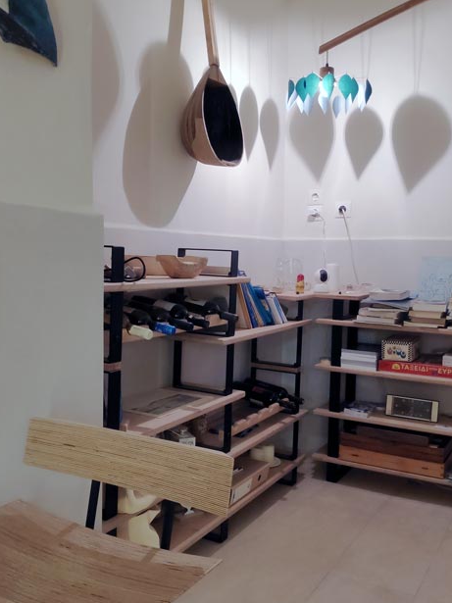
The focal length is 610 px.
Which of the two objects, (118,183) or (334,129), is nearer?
(118,183)

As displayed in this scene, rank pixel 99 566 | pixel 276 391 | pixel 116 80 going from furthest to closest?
pixel 276 391 → pixel 116 80 → pixel 99 566

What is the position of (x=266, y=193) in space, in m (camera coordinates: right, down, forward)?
(0.23, -0.62, 3.58)

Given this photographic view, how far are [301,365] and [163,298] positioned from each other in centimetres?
129

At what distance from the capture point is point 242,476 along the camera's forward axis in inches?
112

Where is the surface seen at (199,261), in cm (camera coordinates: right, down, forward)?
(-10, -16, 240)

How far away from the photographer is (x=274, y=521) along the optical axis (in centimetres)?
288

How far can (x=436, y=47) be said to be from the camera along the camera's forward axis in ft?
11.0

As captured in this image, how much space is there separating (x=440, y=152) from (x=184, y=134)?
4.81ft

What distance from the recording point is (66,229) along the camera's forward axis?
1.57 m

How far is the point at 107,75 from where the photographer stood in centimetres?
236

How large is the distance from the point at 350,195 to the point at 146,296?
162cm

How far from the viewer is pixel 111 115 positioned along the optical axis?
93.7 inches

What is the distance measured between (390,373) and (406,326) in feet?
0.87

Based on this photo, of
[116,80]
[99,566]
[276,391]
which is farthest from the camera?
[276,391]

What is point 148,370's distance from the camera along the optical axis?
2726 mm

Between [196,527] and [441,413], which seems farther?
[441,413]

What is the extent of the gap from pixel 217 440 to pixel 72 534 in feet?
4.65

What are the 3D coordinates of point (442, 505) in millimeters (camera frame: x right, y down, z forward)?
(1109, 1045, 3134)

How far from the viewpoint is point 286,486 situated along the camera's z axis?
3.31 m

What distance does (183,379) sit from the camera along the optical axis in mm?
2950

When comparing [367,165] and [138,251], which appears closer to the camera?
[138,251]

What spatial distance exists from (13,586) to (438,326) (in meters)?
2.46
